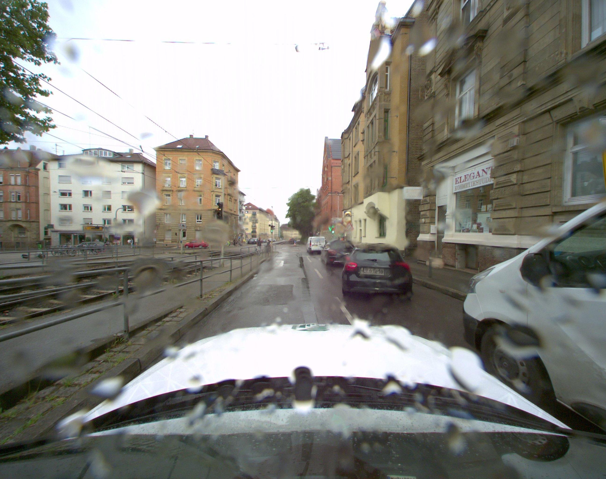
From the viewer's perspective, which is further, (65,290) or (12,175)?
(12,175)

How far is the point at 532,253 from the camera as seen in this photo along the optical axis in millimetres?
1802

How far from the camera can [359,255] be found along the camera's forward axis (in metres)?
5.69

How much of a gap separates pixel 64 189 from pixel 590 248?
221 feet

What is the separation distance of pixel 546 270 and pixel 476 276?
2.51 ft

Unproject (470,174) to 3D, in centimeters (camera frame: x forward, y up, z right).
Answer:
(879, 243, 631)

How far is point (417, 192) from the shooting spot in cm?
1132

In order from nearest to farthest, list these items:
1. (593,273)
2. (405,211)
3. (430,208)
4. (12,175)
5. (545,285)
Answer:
(593,273)
(545,285)
(430,208)
(405,211)
(12,175)

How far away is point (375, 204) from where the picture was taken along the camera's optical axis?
16.7m

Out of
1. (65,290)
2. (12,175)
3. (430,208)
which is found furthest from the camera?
(12,175)

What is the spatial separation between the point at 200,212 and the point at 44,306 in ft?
143

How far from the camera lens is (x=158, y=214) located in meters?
46.0

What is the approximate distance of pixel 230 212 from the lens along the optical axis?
53119 millimetres

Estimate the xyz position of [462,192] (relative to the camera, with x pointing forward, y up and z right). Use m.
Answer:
(9.77, 1.94, 6.67)

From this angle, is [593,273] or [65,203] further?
[65,203]

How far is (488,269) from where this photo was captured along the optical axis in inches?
95.0

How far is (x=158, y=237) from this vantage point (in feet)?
152

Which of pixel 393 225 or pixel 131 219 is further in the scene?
pixel 131 219

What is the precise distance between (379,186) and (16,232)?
6951 centimetres

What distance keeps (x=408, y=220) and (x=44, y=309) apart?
1648 cm

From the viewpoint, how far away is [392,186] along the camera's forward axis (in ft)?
51.7

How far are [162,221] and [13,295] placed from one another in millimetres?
44909

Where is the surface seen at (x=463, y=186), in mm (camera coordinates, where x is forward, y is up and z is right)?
(9156, 2059, 6298)
